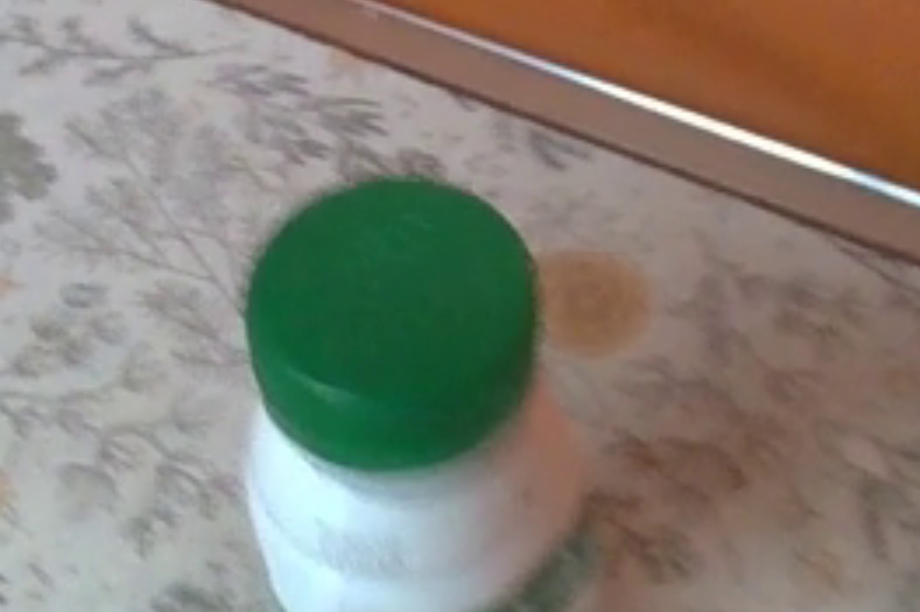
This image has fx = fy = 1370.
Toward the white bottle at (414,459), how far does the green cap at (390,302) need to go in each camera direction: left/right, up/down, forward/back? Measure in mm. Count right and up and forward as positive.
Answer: +3, -21, +0
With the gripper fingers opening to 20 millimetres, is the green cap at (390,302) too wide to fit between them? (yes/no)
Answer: Yes
